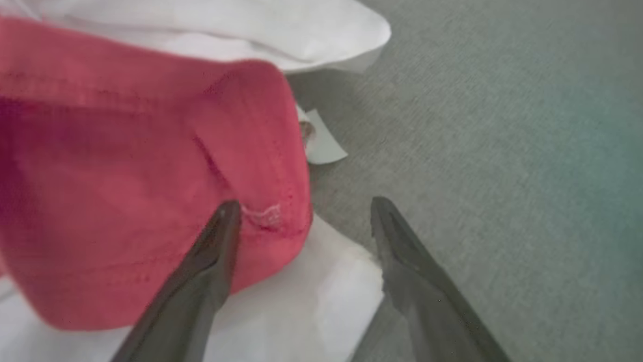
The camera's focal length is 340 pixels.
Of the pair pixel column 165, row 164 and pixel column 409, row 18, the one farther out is pixel column 409, row 18.
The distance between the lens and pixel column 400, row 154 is sixteen centimetres.
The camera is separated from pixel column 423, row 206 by fourteen centimetres.
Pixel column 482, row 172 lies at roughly sixteen centimetres from the camera.
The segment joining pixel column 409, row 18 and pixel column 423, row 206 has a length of fourteen centimetres.
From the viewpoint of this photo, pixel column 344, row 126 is sixteen centimetres away.
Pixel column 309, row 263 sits twelve centimetres from the camera.
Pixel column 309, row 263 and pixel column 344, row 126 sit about seven centimetres from each other.
